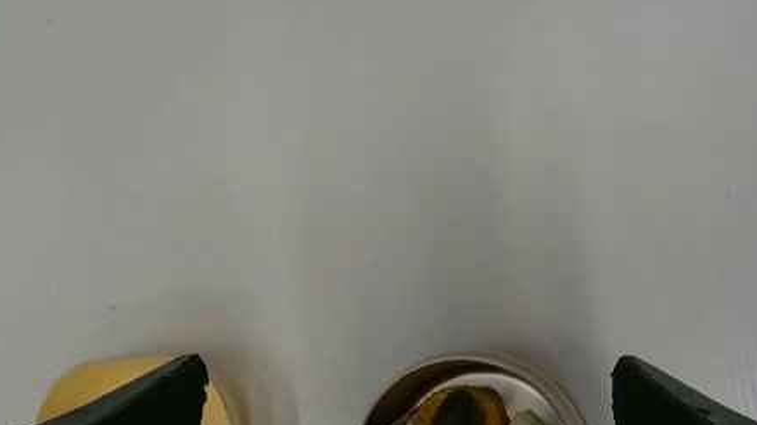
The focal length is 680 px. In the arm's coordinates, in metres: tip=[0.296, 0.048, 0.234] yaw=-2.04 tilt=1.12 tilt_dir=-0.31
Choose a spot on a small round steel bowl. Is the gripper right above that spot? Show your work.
Small round steel bowl: pixel (526, 389)
Spot straight below the gripper: (535, 400)
Offset right in the picture ≈ -0.005 m
Offset up in the picture ≈ 0.005 m
Picture right, in the arm's axes = (cos(yaw), sin(yaw)) = (cos(-2.04), sin(-2.04)) = (-0.452, -0.892)
Picture up, in the arm's axes = (-sin(yaw), cos(yaw)) = (0.892, -0.452)
Move = offset right × picture right + offset up × picture up = -0.005 × (-0.452, -0.892) + 0.005 × (0.892, -0.452) = (0.007, 0.002) m
Goal = tip + move = (0.296, 0.048) + (0.007, 0.002) = (0.303, 0.050) m
Length of the move = √(0.007² + 0.002²) = 0.007 m
Lined up (within 0.02 m)? 0.007 < 0.02, so yes
